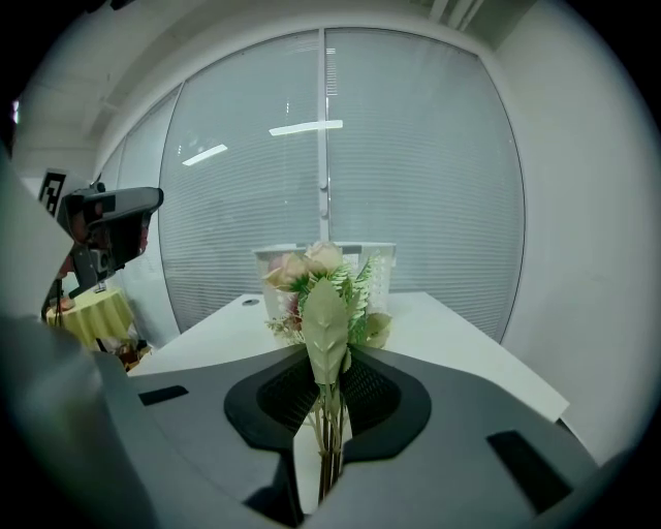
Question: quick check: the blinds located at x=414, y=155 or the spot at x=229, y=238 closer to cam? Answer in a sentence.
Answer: That's the blinds located at x=414, y=155.

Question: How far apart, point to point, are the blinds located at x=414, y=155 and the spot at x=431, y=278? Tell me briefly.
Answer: 51.4 cm or so.

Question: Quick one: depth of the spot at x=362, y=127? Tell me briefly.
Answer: Depth: 50.8 cm.

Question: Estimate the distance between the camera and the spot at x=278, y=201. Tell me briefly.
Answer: Depth: 59.9 cm.

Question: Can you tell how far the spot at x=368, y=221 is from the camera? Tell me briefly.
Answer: About 58.2 cm.

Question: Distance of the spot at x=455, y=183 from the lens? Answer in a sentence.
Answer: Its depth is about 50.6 cm.

